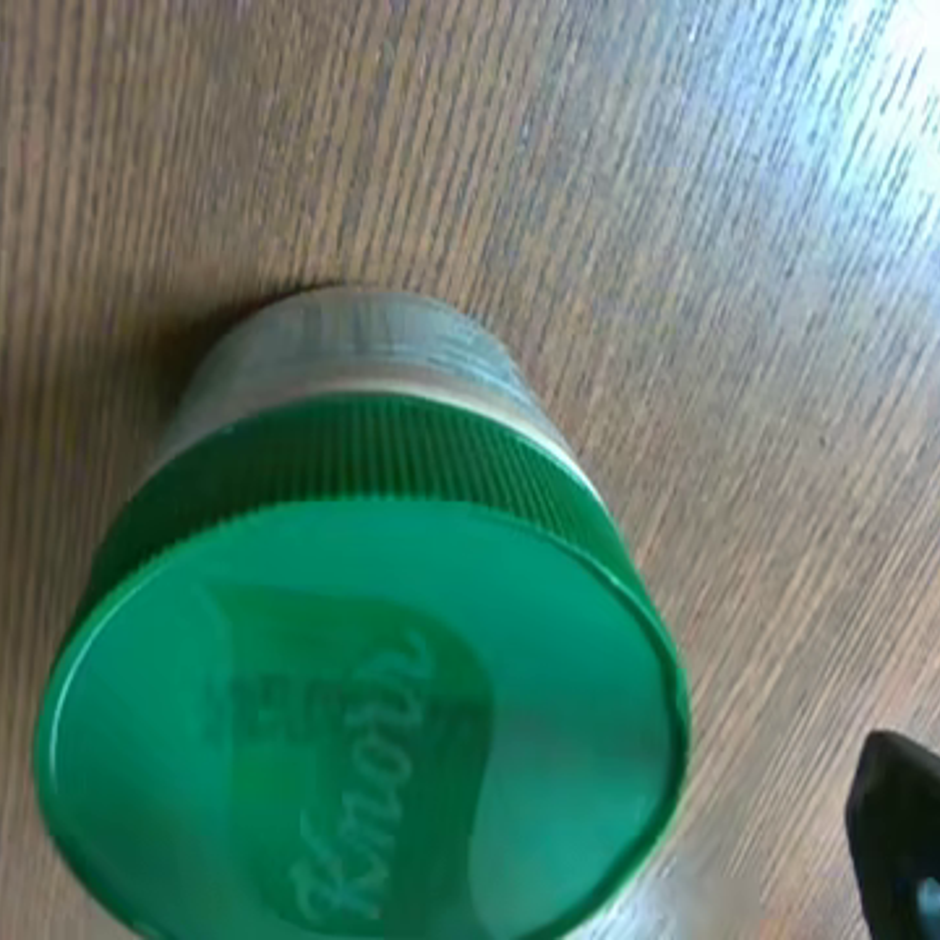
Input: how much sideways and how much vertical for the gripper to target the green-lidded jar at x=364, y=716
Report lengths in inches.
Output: 0.2 inches left and 0.6 inches up.
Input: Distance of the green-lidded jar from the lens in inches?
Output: Approx. 3.2 inches.
